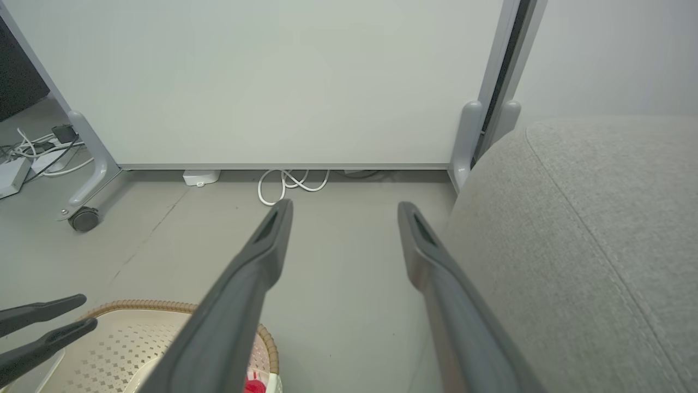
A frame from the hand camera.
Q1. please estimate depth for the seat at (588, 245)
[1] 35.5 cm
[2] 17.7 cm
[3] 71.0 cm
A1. [2] 17.7 cm

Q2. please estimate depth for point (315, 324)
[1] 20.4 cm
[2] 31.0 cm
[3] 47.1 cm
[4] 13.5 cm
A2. [3] 47.1 cm

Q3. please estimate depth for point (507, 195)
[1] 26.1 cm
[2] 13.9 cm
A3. [1] 26.1 cm

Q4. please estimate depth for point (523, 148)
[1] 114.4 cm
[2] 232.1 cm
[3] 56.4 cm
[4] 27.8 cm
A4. [4] 27.8 cm

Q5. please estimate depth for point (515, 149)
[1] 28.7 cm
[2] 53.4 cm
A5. [1] 28.7 cm

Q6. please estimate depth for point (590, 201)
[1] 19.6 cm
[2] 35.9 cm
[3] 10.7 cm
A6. [1] 19.6 cm

